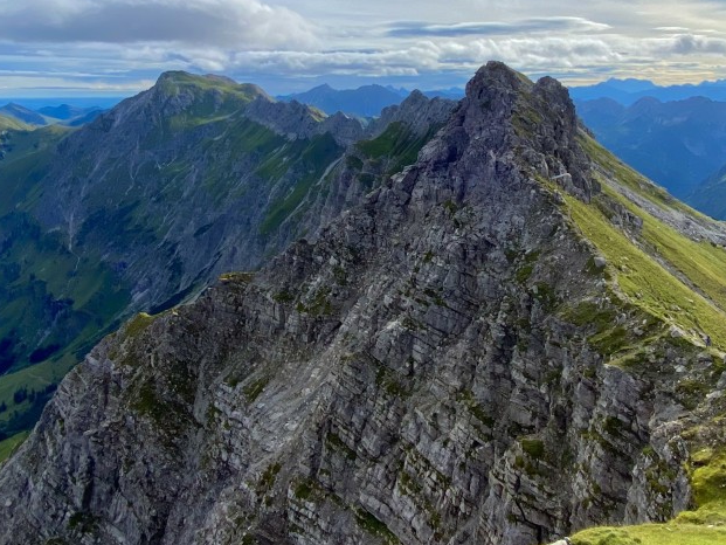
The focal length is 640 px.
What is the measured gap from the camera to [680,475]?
1897 inches

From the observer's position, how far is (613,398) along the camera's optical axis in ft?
202

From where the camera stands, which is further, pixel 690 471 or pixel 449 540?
pixel 449 540

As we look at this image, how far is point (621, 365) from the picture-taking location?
62.9m

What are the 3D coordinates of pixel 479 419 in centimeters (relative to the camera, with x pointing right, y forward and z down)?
(1457, 7877, 1761)

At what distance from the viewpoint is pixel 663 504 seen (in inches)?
1930

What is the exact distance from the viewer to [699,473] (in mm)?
45585

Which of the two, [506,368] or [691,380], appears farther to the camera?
[506,368]

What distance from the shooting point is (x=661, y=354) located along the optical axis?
61.5 meters

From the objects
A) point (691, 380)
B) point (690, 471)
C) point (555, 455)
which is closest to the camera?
point (690, 471)

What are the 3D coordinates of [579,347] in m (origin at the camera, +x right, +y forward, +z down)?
(24.58, 71.27, 8.64)

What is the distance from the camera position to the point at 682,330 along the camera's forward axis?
67393 millimetres

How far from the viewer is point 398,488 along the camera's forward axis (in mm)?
84144

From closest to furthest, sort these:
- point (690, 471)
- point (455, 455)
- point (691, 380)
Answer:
point (690, 471) → point (691, 380) → point (455, 455)

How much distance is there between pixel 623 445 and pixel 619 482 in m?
3.26

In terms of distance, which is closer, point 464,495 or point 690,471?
point 690,471

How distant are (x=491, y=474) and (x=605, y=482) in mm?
15600

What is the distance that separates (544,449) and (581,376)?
27.7ft

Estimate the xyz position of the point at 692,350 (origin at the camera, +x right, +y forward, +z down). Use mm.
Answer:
(31690, 59630, 7670)

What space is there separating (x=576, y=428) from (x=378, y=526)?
3143 centimetres

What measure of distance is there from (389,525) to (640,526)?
160 feet

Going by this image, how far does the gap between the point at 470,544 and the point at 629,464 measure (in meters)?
21.6

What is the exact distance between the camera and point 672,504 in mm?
47910
